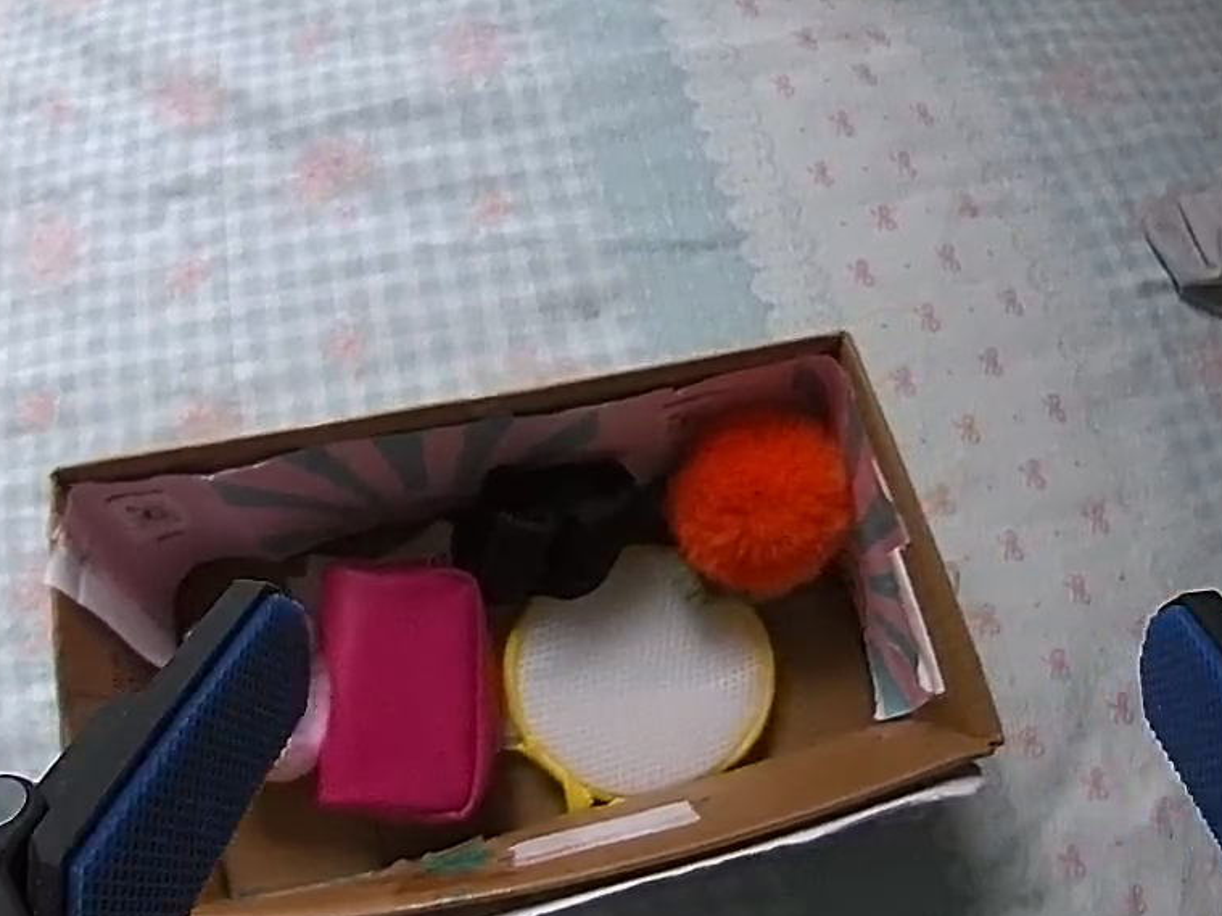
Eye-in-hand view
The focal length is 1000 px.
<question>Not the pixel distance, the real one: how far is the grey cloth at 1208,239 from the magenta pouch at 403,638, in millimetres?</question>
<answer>About 463 millimetres apart.</answer>
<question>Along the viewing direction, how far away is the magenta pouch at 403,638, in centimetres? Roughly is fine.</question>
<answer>I'd say 35 centimetres.</answer>
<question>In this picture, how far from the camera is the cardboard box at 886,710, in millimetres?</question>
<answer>Approximately 374 millimetres.</answer>
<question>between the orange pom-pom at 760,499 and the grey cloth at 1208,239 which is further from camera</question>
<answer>The grey cloth is further away.</answer>
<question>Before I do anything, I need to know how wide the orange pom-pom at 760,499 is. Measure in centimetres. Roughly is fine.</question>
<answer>Somewhere near 7 centimetres.</answer>
